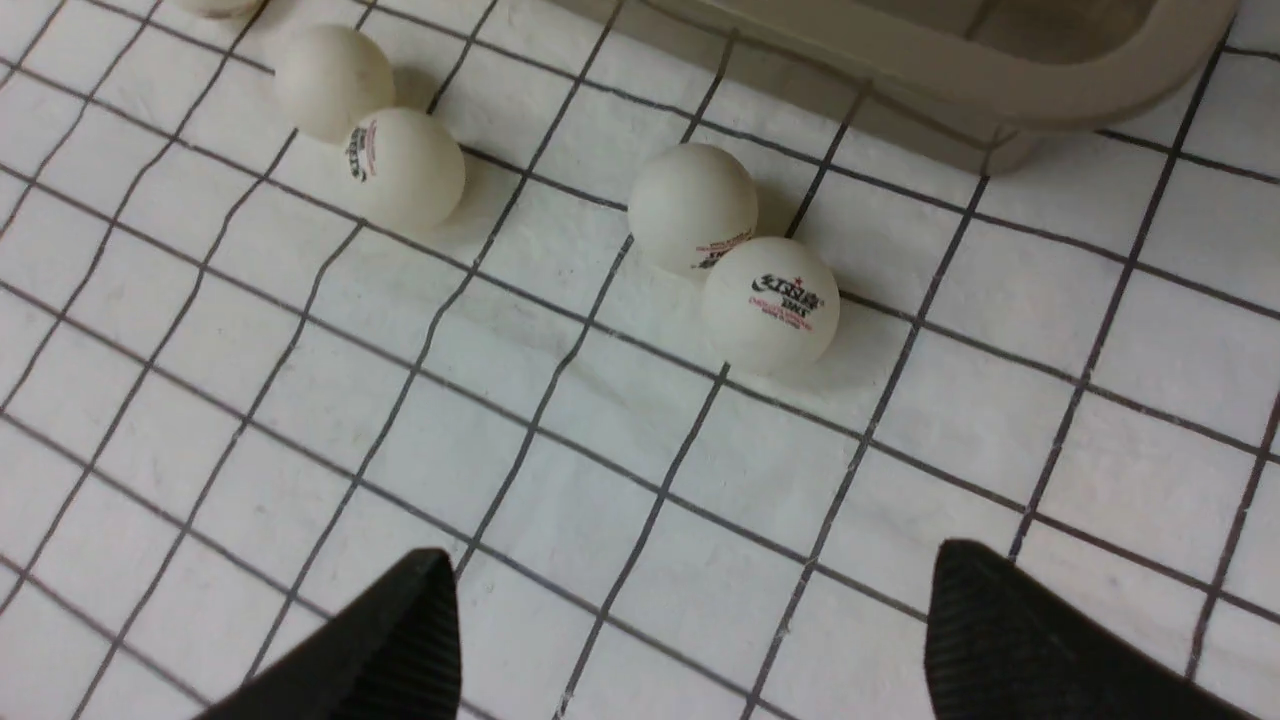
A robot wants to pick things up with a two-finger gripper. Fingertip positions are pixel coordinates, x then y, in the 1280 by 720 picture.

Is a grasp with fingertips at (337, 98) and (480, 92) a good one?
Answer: No

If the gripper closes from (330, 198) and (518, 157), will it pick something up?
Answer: Yes

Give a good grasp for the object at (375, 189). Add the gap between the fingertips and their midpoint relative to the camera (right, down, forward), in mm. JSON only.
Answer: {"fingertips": [[353, 247], [488, 131]], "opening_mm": 61, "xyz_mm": [-82, -64, 313]}

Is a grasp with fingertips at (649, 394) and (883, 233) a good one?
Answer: Yes

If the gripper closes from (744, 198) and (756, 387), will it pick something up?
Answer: No

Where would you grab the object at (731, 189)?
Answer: [[660, 326], [806, 223]]

